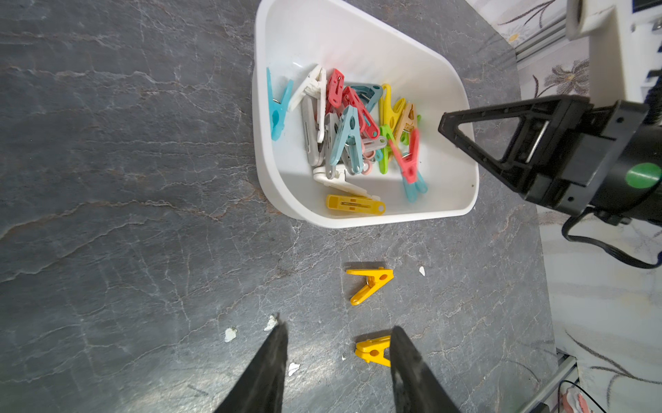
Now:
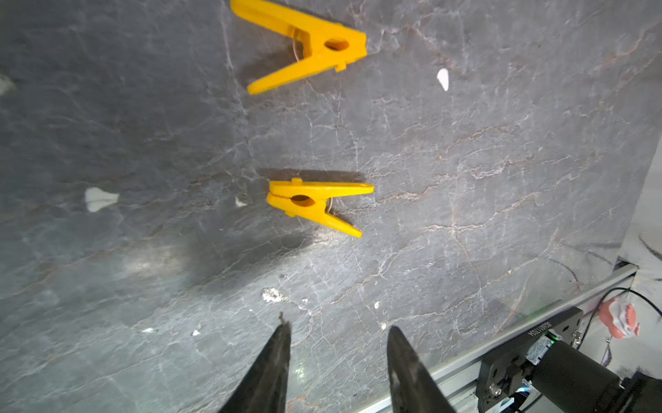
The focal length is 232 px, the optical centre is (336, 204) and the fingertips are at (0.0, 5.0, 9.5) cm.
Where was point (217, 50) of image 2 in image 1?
[338, 288]
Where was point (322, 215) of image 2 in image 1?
[382, 359]
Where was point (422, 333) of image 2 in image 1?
out of view
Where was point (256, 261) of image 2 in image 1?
[349, 393]
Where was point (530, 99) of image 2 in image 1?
[464, 267]
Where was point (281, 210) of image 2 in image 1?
[363, 359]
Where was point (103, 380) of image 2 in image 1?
out of view
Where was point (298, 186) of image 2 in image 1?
[372, 345]
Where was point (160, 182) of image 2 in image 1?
[315, 354]
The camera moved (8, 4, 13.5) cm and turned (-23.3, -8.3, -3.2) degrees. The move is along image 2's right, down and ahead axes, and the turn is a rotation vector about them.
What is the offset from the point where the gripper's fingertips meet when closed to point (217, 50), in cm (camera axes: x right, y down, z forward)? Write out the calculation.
Match in image 1: (338, 288)
Lens distortion: small
Corrected for the turn = (338, 288) rotated by (23.3, 8.3, 3.2) degrees = (369, 191)
Shift in x = 369 - 217 = 152 px
Pixels from centre = 369 - 336 = 33 px
Depth = (focal length * move right - pixels from centre * move ahead) / shift = (232 * 8 - 33 * 13.5) / 152 = (1856 - 445.5) / 152 = 1410.5 / 152 = 9.3 cm
Right of the camera ~ -4.8 cm
Down from the camera ~ -5.8 cm
Offset = (right, down, depth) - fingertips = (-4.8, -5.8, 9.3) - (0.0, 5.0, 9.5) = (-4.8, -10.8, -0.2) cm
Would closing now pinch that exact spot? no
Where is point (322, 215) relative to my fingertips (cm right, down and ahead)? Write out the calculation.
Match in image 1: (382, 359)
Lens distortion: small
Corrected for the turn = (382, 359) rotated by (23.3, 8.3, 3.2) degrees = (403, 252)
Shift in x = 403 - 322 = 81 px
Pixels from centre = 403 - 336 = 67 px
Depth = (focal length * move right - pixels from centre * move ahead) / shift = (232 * 8 - 67 * 13.5) / 81 = (1856 - 904.5) / 81 = 951.5 / 81 = 11.7 cm
Right of the camera = (x - centre x) * depth / focal length = (322 - 336) * 11.7 / 232 = -0.7 cm
Down from the camera = (y - centre y) * depth / focal length = (215 - 204) * 11.7 / 232 = 0.6 cm
Offset = (right, down, depth) - fingertips = (-0.7, 0.6, 11.7) - (0.0, 5.0, 9.5) = (-0.7, -4.4, 2.2) cm
Would closing now pinch that exact spot? no
